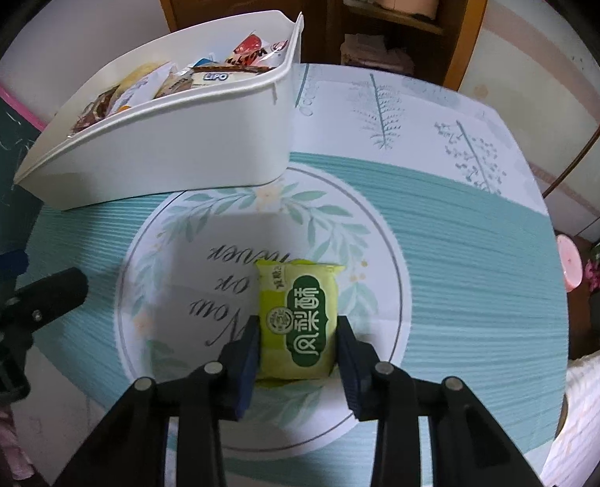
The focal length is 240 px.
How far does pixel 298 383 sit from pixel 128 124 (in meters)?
0.172

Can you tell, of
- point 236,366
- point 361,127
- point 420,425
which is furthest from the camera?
point 361,127

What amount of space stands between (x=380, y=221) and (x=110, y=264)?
0.208 meters

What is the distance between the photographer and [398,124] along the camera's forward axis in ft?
0.647

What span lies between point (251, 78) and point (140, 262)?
0.467ft

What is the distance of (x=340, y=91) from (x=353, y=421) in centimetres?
29.1

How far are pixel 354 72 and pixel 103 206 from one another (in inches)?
12.85

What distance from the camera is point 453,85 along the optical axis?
482mm

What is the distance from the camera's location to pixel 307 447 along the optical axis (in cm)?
9.6

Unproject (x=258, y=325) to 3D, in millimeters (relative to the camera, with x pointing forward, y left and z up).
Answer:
(107, 19, -38)

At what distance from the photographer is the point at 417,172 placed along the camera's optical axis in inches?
6.70

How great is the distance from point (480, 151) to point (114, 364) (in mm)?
375

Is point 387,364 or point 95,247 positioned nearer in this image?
point 387,364

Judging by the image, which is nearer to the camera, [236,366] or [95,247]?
[236,366]

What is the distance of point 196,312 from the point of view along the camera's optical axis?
0.430 ft

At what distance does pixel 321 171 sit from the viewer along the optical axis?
172mm

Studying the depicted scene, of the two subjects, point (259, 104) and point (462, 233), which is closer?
point (259, 104)

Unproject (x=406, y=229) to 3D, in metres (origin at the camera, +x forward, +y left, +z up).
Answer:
(0.149, -0.071, 0.010)

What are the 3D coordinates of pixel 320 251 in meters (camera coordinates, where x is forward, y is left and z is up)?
(0.145, -0.012, -0.005)

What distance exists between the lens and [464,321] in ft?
0.395

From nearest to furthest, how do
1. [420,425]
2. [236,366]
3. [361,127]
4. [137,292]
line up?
[236,366] < [420,425] < [137,292] < [361,127]

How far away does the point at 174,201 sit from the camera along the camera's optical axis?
6.59 inches

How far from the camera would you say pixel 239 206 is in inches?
6.35
